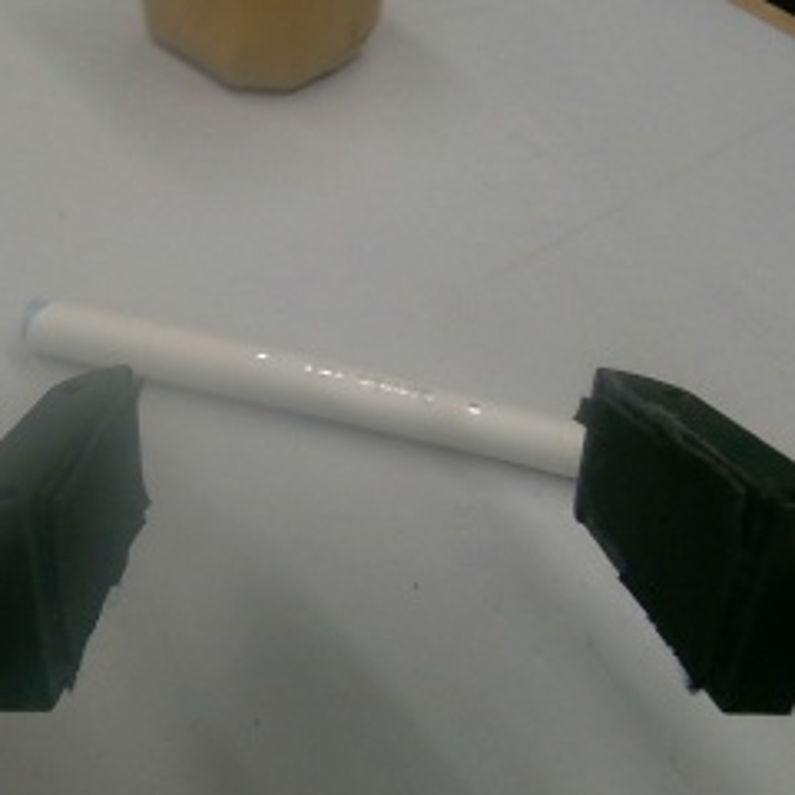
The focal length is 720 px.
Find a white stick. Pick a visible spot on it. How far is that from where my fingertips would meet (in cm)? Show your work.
Where the fingertips would meet: at (360, 438), depth ≈ 11.2 cm
White stick: at (180, 356), depth ≈ 15.4 cm
Ahead = object depth - fingertip depth = 15.4 - 11.2 = 4.2 cm
Right of the fingertips ≈ -3.5 cm
Down from the fingertips ≈ -1.5 cm
Distance = √(ahead² + right² + down²) = √(4.2² + (-3.5)² + (-1.5)²) = 5.7 cm
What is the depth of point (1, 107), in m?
0.212
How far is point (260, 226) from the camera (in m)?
0.200
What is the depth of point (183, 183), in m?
0.206
